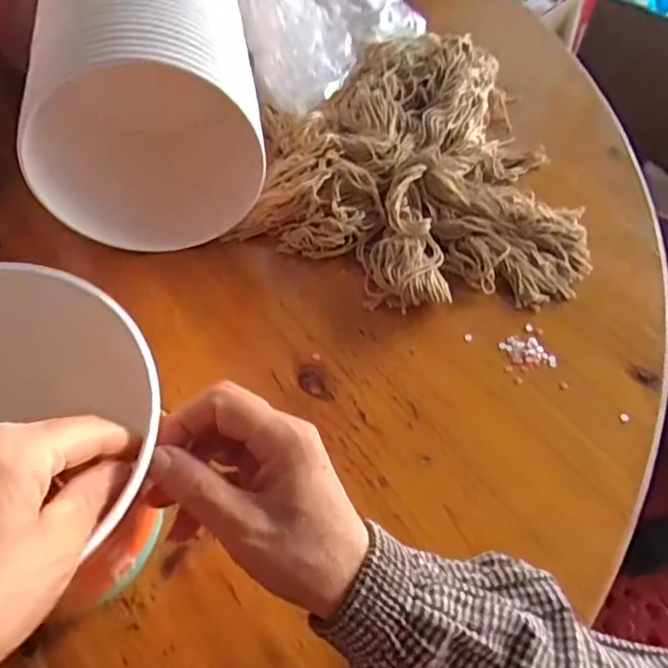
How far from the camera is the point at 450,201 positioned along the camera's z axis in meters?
0.50

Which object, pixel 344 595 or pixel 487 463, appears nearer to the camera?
pixel 344 595

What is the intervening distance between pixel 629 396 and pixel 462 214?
19.0cm

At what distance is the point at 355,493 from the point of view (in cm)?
39.0

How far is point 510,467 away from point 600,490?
2.36 inches

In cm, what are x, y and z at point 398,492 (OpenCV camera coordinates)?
(4.2, 10.2, 38.6)

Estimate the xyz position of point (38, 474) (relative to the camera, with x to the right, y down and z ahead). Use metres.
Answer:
(-0.101, 0.048, 0.206)

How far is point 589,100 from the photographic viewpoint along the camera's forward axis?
0.64 m

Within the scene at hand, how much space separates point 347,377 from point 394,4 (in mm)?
416

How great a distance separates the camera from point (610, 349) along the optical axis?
0.46 metres

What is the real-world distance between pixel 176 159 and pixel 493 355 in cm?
29.5

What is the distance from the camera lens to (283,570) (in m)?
0.25

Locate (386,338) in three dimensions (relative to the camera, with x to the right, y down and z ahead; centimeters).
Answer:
(4.0, 0.3, 45.5)

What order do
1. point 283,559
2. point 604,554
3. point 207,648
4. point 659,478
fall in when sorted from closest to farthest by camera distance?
point 283,559 < point 207,648 < point 604,554 < point 659,478

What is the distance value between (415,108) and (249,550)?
42.9 cm

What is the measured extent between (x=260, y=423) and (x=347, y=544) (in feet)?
0.21

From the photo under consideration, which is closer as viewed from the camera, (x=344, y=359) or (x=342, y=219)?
(x=344, y=359)

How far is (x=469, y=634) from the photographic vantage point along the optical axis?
264mm

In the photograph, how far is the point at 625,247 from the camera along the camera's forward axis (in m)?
0.52

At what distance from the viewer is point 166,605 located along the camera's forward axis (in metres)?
0.34

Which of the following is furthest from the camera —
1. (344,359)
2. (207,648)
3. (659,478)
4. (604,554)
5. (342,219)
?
(659,478)

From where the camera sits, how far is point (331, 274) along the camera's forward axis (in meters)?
0.49

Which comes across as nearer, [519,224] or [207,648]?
[207,648]
